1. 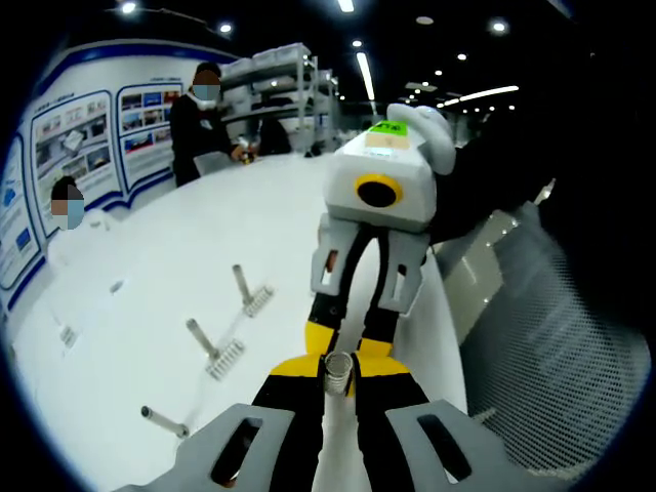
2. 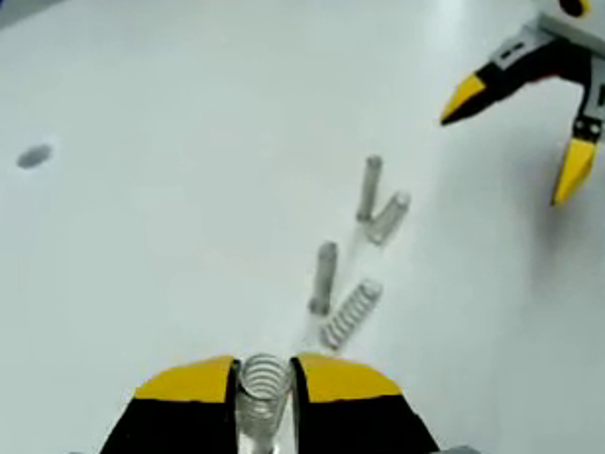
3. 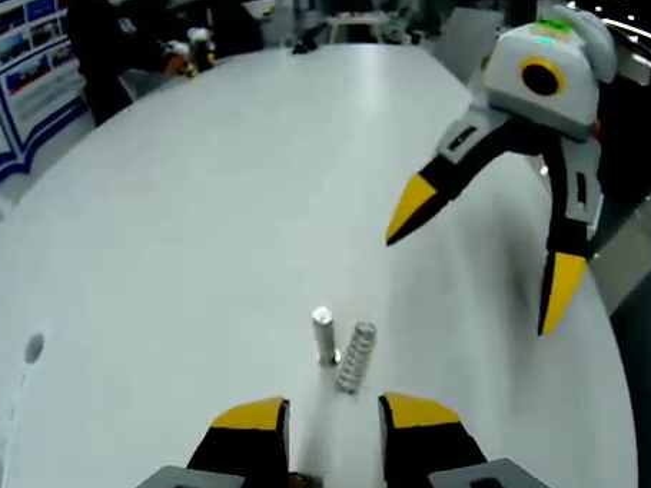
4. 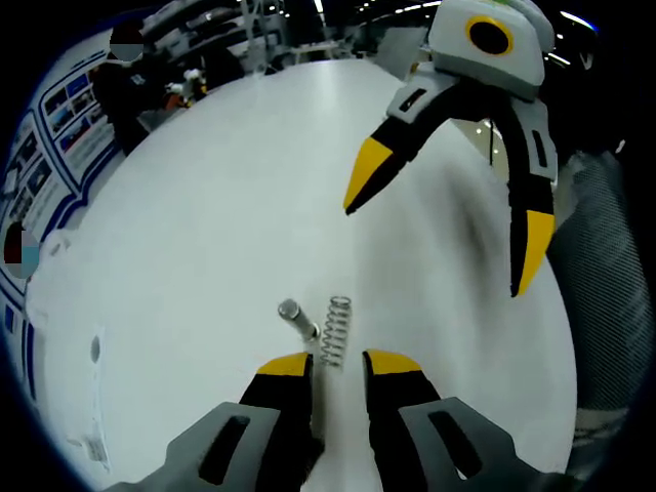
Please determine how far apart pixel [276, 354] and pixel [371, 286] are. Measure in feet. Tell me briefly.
roughly 0.3 feet
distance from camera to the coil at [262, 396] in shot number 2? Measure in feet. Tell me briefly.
About 0.4 feet.
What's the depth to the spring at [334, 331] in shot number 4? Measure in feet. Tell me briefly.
Looks like 0.5 feet.
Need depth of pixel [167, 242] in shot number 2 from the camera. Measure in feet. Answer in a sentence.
I'd estimate 1.0 feet.
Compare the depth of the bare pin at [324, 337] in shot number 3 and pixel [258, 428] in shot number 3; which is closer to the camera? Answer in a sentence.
It's pixel [258, 428] in shot number 3.
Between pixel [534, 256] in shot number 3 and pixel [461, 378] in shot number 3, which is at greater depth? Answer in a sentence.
Pixel [534, 256] in shot number 3 is the farther one.
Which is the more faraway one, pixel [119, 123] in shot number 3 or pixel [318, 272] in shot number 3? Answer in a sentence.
The farther one is pixel [119, 123] in shot number 3.
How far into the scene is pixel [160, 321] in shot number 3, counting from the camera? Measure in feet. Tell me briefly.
0.8 feet or so.
